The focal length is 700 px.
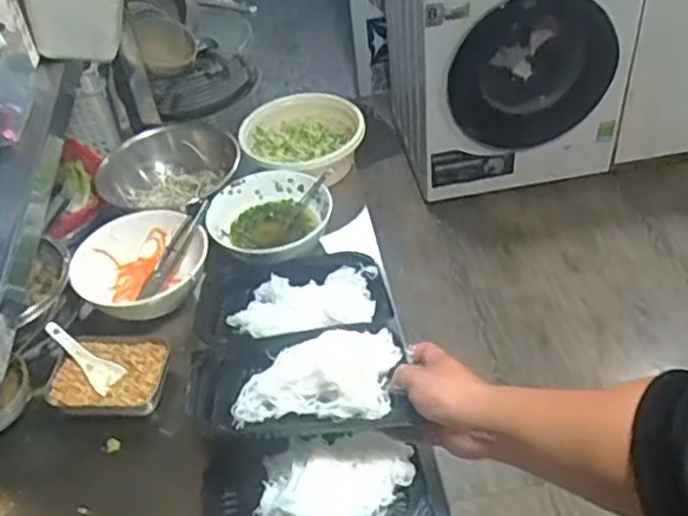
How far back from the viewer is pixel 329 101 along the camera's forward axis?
1175mm

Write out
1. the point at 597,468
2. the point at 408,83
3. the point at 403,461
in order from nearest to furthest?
the point at 597,468 → the point at 403,461 → the point at 408,83

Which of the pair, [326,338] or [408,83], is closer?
[326,338]

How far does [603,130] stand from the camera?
2.324 metres

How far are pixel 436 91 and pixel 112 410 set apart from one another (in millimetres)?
1544

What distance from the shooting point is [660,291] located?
200.7 cm

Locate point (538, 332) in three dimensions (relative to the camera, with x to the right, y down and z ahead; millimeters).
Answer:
(536, 206, 1937)

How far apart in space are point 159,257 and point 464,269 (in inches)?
51.56

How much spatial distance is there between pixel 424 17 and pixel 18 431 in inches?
58.52

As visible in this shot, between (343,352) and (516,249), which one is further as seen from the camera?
(516,249)

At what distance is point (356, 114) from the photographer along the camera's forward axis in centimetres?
116.0

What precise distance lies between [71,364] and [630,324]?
156.6 cm

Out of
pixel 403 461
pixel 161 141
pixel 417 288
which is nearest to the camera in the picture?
pixel 403 461

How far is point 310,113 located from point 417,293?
92.8 centimetres

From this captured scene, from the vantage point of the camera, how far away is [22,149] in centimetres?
60.7

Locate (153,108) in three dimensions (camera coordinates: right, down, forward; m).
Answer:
(-0.317, -0.248, 1.172)

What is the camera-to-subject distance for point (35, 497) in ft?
2.538

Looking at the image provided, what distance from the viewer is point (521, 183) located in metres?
2.374

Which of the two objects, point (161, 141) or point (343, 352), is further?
point (161, 141)

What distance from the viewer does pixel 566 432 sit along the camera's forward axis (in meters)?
0.506

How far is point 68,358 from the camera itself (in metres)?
0.859

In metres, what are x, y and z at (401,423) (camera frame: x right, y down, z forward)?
(0.054, 0.156, 0.662)

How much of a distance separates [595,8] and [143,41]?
1.366 m
